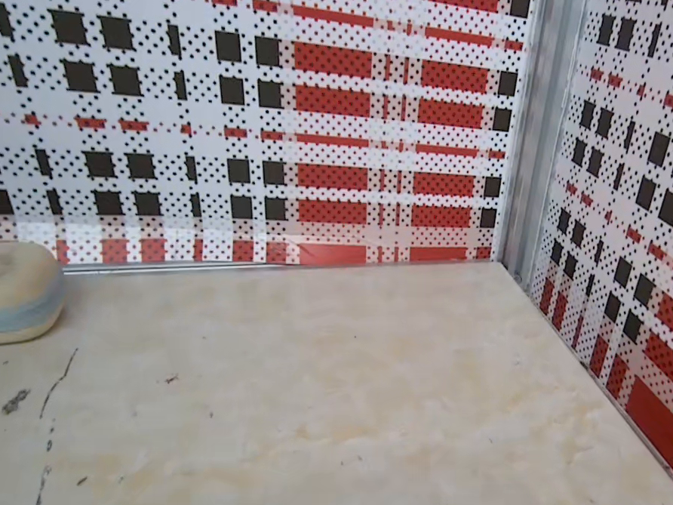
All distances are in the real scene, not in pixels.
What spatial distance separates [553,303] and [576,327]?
0.168 ft

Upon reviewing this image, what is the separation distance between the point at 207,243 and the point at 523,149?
0.34 metres

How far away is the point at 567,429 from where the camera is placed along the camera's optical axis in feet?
1.03

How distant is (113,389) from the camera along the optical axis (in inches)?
14.43

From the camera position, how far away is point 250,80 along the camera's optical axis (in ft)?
1.68

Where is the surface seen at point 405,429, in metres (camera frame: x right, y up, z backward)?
(0.045, -0.108, -0.322)

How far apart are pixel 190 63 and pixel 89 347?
23.6cm

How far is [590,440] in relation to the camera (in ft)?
0.99

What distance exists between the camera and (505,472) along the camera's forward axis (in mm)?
286

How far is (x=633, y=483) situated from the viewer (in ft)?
0.88

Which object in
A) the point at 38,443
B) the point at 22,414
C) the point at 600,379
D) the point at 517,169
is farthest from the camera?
the point at 517,169

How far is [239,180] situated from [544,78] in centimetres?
31.5

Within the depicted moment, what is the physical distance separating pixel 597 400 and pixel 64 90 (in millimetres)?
488

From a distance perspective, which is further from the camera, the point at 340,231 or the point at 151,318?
the point at 340,231

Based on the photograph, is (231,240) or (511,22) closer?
(511,22)

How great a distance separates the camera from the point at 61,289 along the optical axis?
429mm

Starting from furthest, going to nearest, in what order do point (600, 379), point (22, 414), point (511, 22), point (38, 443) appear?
point (511, 22)
point (600, 379)
point (22, 414)
point (38, 443)

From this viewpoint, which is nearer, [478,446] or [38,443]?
[478,446]

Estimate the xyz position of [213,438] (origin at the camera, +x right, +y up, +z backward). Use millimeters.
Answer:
(-69, -105, -326)

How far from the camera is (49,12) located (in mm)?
483

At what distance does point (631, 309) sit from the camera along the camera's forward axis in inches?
15.23

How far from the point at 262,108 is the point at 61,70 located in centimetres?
14.8

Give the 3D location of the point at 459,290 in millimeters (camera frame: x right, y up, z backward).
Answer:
(120, -35, -481)
